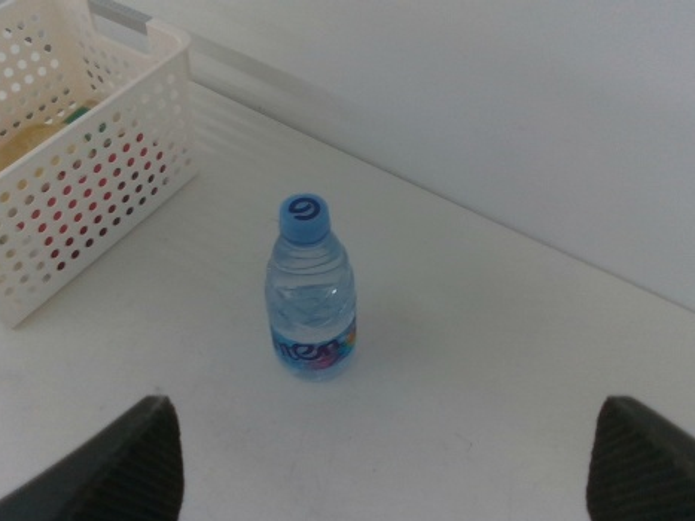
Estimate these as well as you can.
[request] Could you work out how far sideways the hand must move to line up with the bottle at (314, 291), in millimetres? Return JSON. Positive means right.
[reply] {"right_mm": -31}
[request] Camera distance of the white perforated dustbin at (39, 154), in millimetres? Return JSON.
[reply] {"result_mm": 479}
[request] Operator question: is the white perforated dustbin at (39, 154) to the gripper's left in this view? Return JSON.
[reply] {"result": true}
